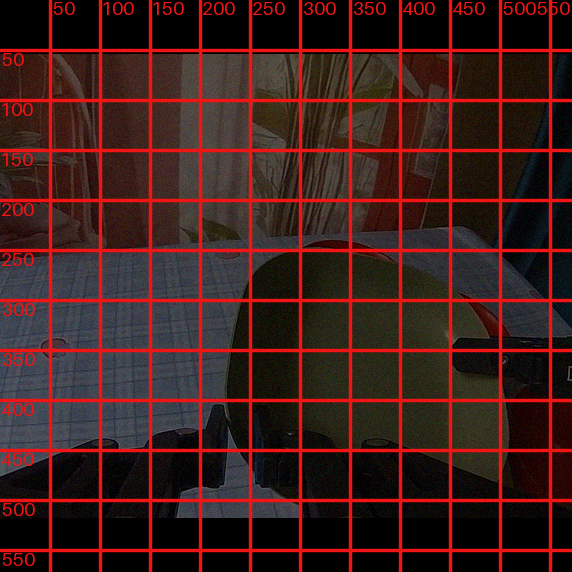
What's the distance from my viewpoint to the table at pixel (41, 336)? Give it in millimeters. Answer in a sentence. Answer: Along the camera's viewing axis, the table at pixel (41, 336) is 287 millimeters out.
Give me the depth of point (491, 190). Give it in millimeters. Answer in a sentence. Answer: The distance from the camera to point (491, 190) is 626 millimeters.
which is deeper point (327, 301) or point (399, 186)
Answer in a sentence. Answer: For point (327, 301) versus point (399, 186), the deeper object is point (399, 186).
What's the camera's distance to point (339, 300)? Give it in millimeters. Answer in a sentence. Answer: The range from the camera to point (339, 300) is 204 millimeters.
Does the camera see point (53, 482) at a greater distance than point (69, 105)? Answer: nope
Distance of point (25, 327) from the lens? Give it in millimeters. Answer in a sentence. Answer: The estimated depth of point (25, 327) from the camera is 292 millimeters.
